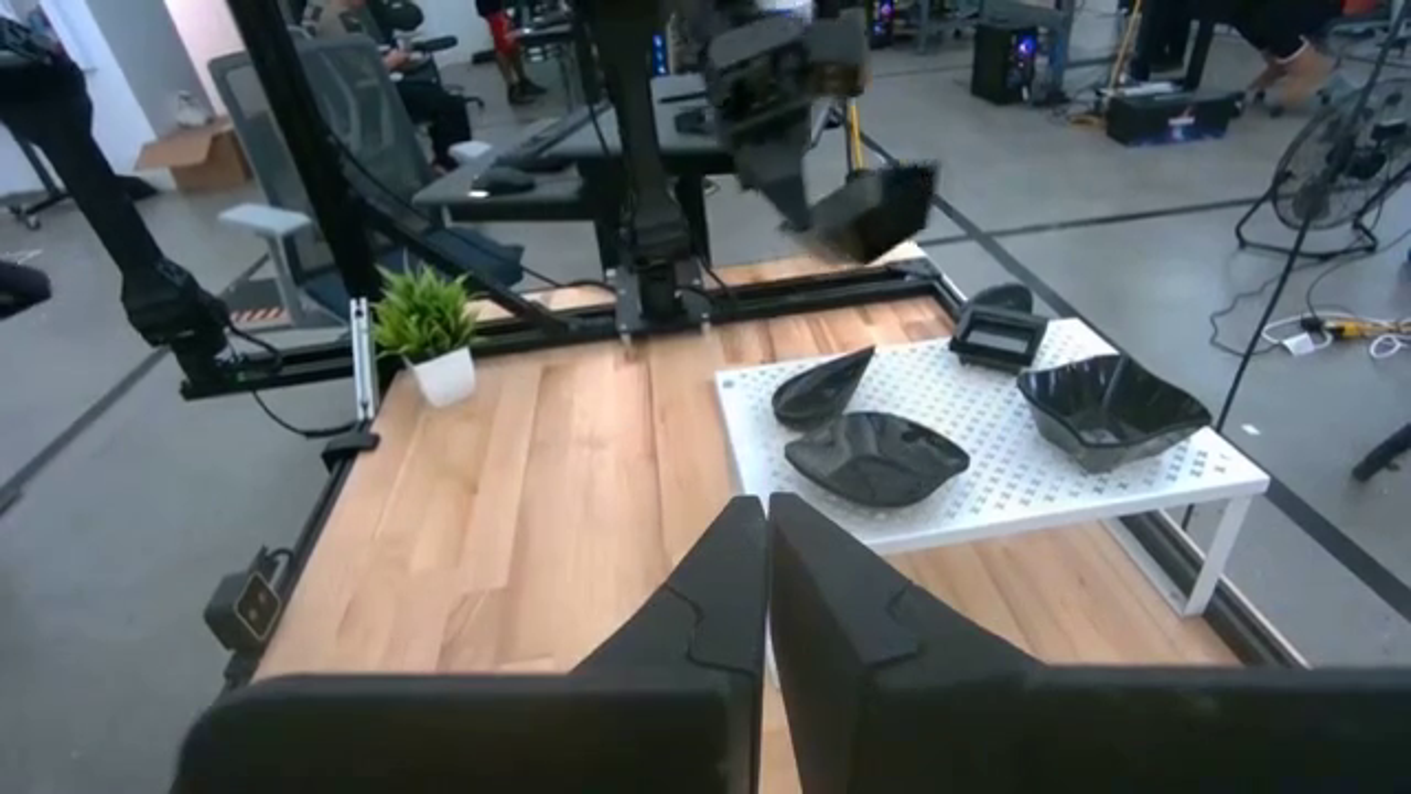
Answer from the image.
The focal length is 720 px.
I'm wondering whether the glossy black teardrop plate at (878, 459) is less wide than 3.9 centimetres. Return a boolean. false
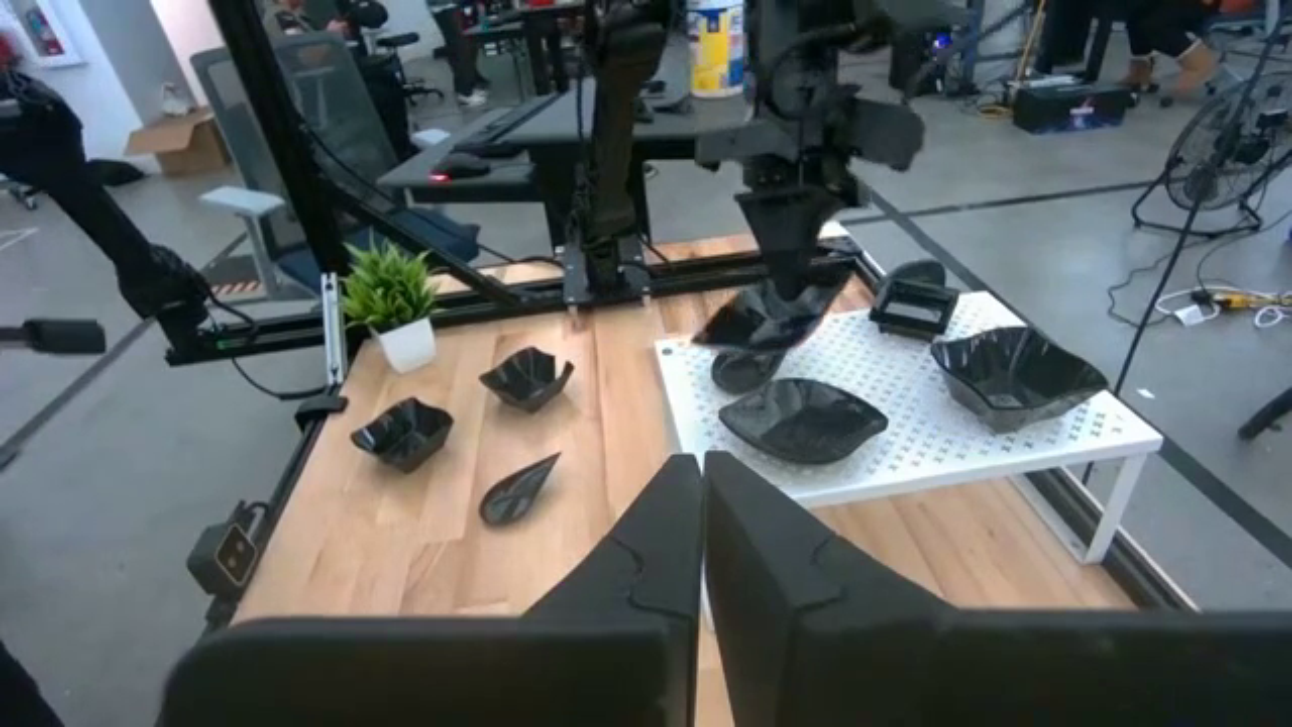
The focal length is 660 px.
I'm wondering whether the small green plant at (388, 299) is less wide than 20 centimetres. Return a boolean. true
